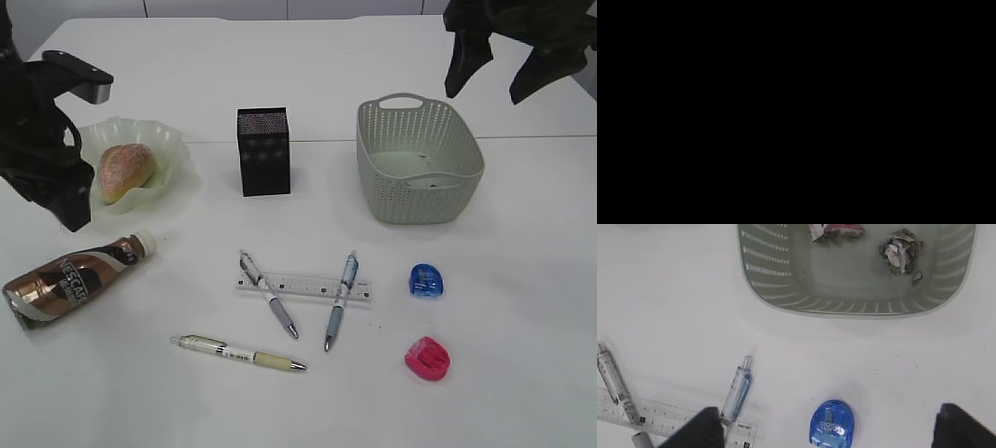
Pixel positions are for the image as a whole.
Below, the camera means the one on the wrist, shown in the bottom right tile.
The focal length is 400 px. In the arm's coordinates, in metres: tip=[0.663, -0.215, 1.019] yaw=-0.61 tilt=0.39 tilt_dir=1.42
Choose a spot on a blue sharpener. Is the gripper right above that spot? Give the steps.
Blue sharpener: pixel (832, 426)
Going straight down, the gripper lands at: (867, 341)
Error right in the image ≈ -0.028 m
Error up in the image ≈ -0.068 m
Image right, in the arm's axes = (cos(yaw), sin(yaw)) = (cos(-0.61), sin(-0.61)) = (0.820, -0.573)
Image up, in the arm's axes = (-sin(yaw), cos(yaw)) = (0.573, 0.820)
Move = error right · image right + error up · image up = -0.028 · (0.820, -0.573) + (-0.068) · (0.573, 0.820) = (-0.062, -0.040) m
Goal = tip + move = (0.663, -0.215) + (-0.062, -0.040) = (0.601, -0.255) m
Length of the move = √((-0.062)² + (-0.040)²) = 0.074 m
Lined up (within 0.02 m)? 0.074 ≥ 0.02, so no
